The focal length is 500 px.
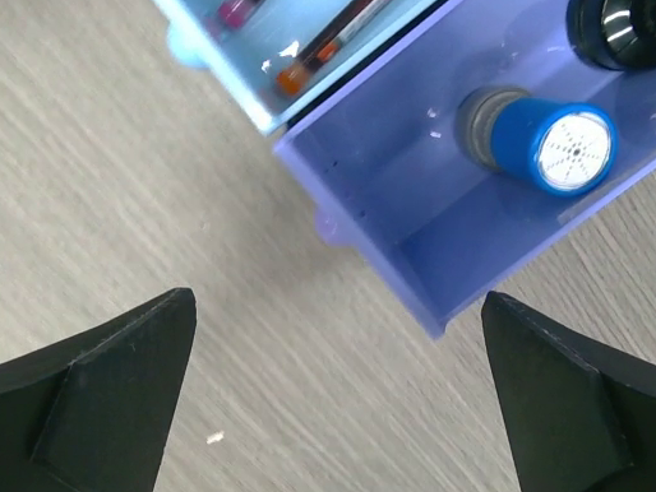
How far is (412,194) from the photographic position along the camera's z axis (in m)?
0.208

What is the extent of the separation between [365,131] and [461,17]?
0.057 metres

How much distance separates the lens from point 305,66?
0.624ft

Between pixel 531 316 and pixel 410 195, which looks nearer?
pixel 531 316

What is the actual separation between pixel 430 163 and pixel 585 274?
0.091 metres

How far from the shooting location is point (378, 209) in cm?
21.0

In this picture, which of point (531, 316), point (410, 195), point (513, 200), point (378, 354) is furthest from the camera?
point (378, 354)

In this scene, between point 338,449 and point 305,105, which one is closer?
point 305,105

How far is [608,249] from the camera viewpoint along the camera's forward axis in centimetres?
22.1

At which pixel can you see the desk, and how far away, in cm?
(89, 165), 20.7 cm

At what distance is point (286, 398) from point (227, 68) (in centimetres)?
16.3

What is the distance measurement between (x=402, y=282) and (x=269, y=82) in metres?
0.100

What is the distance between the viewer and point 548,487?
0.329 feet

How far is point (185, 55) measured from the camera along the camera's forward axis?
15.9 cm

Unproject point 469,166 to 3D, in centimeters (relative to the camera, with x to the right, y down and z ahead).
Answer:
(5.9, -3.3, 20.5)

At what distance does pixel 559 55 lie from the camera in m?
0.193

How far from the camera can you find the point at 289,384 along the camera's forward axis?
0.777 feet

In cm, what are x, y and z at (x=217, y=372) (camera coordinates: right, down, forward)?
(-5.1, 5.9, 23.4)

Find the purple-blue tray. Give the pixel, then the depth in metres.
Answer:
(446, 242), 0.185 metres
